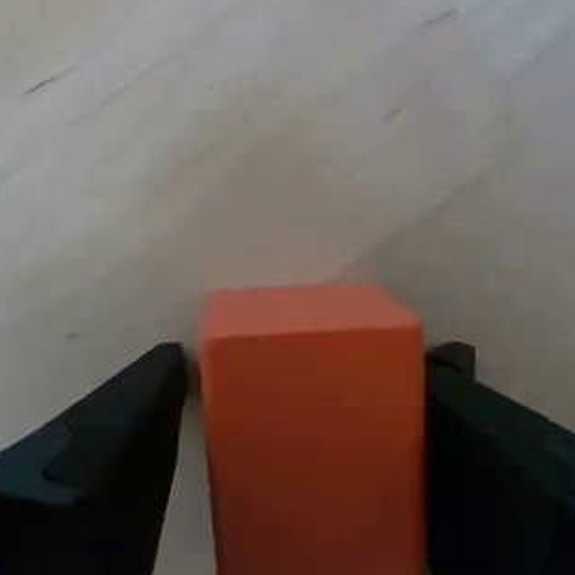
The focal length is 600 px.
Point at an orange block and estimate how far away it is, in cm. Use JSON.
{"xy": [312, 358], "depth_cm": 7.5}
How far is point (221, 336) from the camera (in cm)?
7.6
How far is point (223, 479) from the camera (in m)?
0.08
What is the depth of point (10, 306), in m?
0.10
